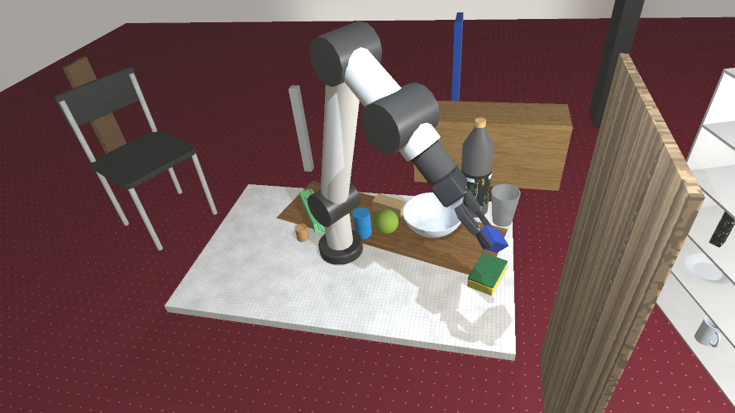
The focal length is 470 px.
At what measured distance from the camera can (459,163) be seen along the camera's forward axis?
2805mm

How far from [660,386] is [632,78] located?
1355 millimetres

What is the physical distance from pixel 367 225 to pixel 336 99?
1.648 feet

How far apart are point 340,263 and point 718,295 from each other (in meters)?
1.572

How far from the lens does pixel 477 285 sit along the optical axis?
1.199 metres

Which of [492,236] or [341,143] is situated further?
[341,143]

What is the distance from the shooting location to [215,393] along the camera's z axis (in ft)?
6.322

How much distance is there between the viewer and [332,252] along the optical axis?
4.315 ft

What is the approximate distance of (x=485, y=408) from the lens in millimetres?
1789

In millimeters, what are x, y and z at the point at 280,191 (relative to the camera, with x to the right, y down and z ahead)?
(-301, -53, 1625)

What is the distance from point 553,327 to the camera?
1.702 meters

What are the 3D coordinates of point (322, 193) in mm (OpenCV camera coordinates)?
(-114, -33, 1201)

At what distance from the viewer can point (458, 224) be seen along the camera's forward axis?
4.352 ft

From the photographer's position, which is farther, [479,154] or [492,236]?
[479,154]

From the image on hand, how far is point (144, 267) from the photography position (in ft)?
8.364

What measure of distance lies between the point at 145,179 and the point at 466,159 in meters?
1.794

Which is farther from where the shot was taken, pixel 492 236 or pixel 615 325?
pixel 615 325
